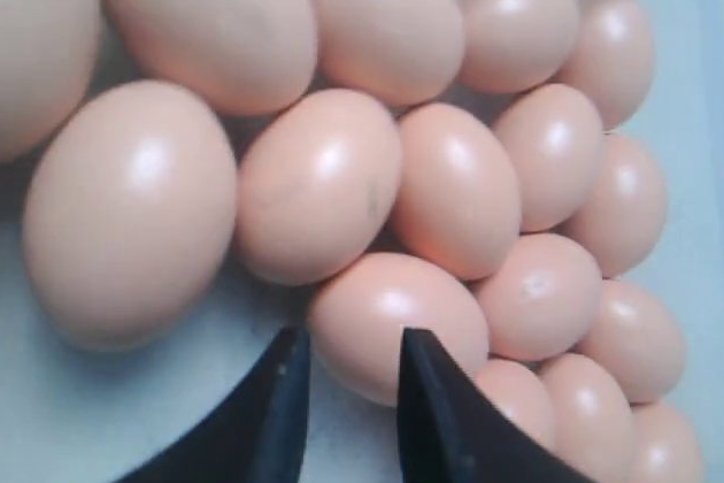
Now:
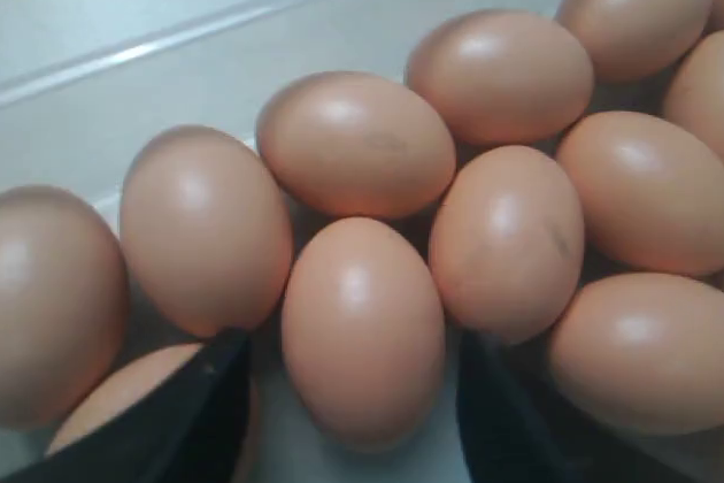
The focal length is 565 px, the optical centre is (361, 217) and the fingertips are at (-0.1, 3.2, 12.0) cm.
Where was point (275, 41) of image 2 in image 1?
out of view
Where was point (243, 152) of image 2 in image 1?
out of view
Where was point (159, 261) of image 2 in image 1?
out of view
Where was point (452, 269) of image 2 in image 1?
[261, 188]
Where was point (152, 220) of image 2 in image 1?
out of view
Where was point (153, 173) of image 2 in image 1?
out of view
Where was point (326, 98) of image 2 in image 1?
out of view
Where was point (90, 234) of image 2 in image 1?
out of view
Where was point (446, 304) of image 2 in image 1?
[240, 221]
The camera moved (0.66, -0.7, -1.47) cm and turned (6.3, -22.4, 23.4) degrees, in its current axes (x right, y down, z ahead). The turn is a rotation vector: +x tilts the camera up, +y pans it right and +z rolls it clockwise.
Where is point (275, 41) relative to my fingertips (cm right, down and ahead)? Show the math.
In image 1: out of view, so can't triangulate
Depth by eye ~ 16.3 cm
Right of the camera = (x - centre x) * depth / focal length = (275 - 361) * 16.3 / 565 = -2.5 cm
Down from the camera = (y - centre y) * depth / focal length = (41 - 217) * 16.3 / 565 = -5.1 cm
Offset = (right, down, depth) - fingertips = (-2.5, -5.1, 16.3) - (-0.1, 3.2, 12.0) = (-2.4, -8.3, 4.3) cm
Between the fingers? no
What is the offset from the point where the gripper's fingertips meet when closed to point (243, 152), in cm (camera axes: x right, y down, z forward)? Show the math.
In image 1: out of view, so can't triangulate
Depth by eye ~ 15.1 cm
Right of the camera = (x - centre x) * depth / focal length = (243 - 361) * 15.1 / 565 = -3.2 cm
Down from the camera = (y - centre y) * depth / focal length = (152 - 217) * 15.1 / 565 = -1.7 cm
Offset = (right, down, depth) - fingertips = (-3.2, -1.7, 15.1) - (-0.1, 3.2, 12.0) = (-3.1, -4.9, 3.1) cm
Between the fingers? no
